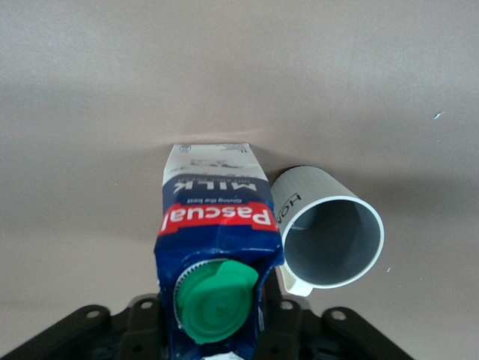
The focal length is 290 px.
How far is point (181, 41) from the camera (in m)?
0.258
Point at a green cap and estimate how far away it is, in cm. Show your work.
Pixel: (213, 303)
Opposite edges: (204, 342), (222, 261)
Size in pixels = √((222 − 204)² + (342 − 261)²) = 83 px
True size ≈ 3.3 cm
Depth = focal length × true size / size in pixels = 290 × 3.3 / 83 = 11.5 cm
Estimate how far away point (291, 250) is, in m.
0.263
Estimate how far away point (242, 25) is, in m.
0.256
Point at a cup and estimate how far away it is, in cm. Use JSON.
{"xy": [331, 230], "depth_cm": 28.7}
